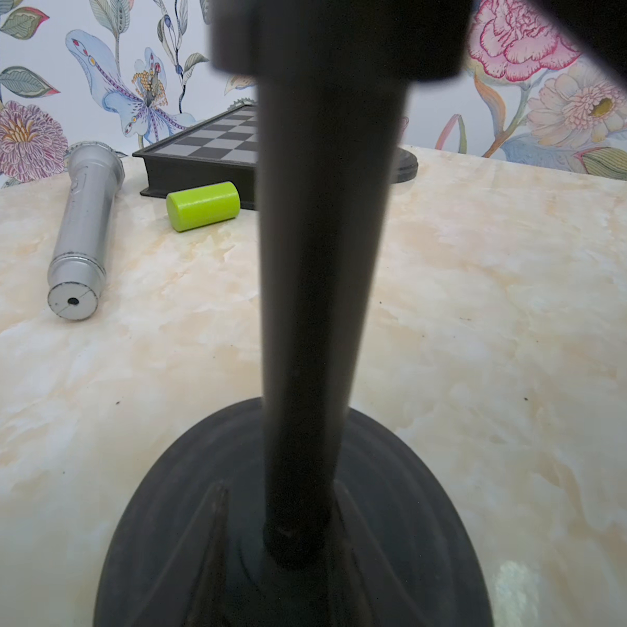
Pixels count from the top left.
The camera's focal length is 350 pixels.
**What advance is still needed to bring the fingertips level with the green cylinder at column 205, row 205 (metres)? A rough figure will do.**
Estimated 0.24 m.

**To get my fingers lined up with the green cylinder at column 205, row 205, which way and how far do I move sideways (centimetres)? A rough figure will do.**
Roughly 6 cm to the left.

